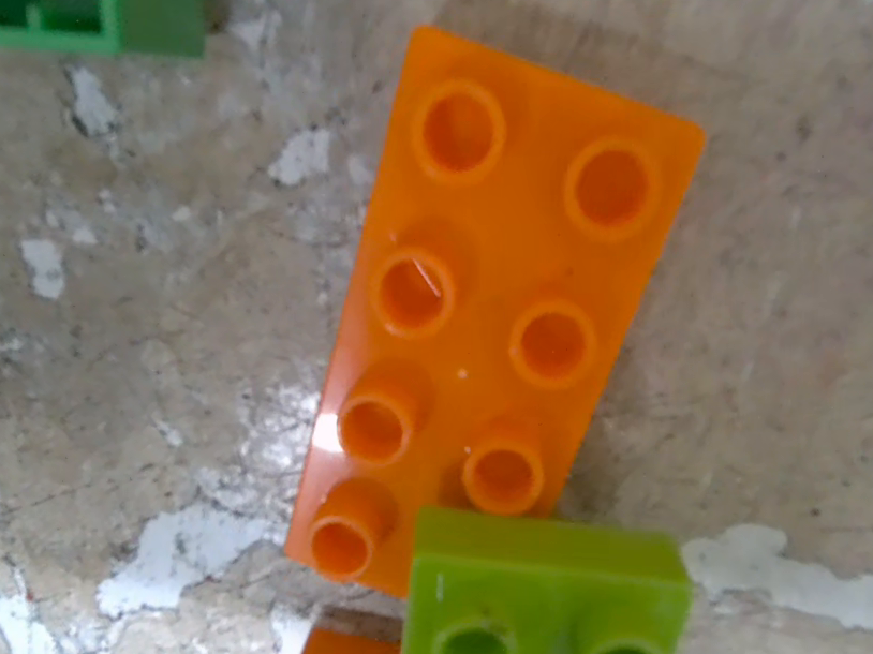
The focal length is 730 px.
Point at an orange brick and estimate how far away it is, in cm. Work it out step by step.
Position in the image: (533, 173)
Edge pixels: (379, 589), (564, 76)
Size in pixels = sqrt((564 - 379)^2 + (589 - 76)^2) = 545 px
Real size ≈ 6.1 cm
Depth = focal length * real size / size in pixels = 730 * 6.1 / 545 = 8.2 cm
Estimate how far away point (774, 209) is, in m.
0.08
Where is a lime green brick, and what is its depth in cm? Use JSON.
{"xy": [547, 611], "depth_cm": 8.2}
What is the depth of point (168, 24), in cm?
7.2
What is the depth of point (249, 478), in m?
0.11
